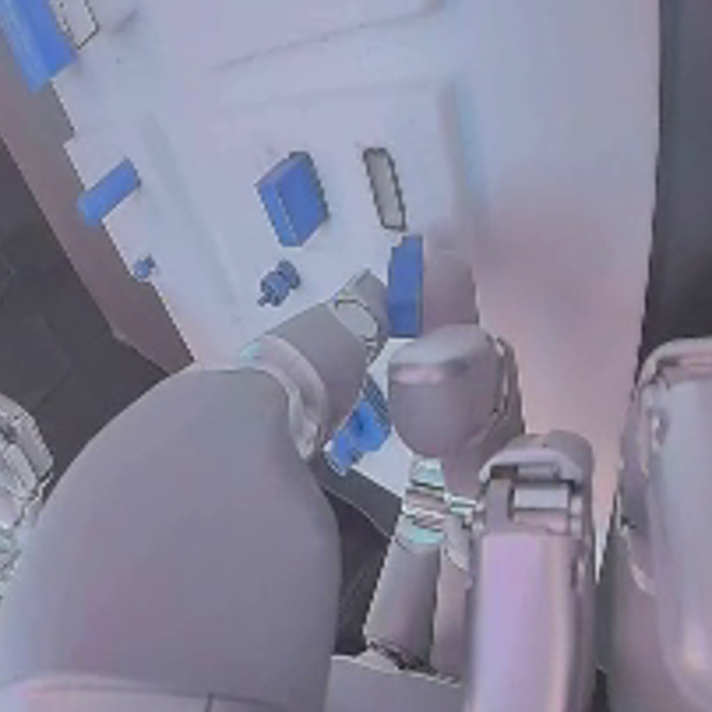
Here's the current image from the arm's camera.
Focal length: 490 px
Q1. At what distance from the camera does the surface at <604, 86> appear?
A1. It's 9.2 cm away.

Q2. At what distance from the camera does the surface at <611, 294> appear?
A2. It's 12.1 cm away.

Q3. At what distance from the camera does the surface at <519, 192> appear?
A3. It's 12.3 cm away.

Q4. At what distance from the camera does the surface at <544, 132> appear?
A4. It's 10.8 cm away.

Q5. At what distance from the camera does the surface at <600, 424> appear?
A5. It's 15.0 cm away.

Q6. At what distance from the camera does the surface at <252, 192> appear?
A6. It's 20.6 cm away.

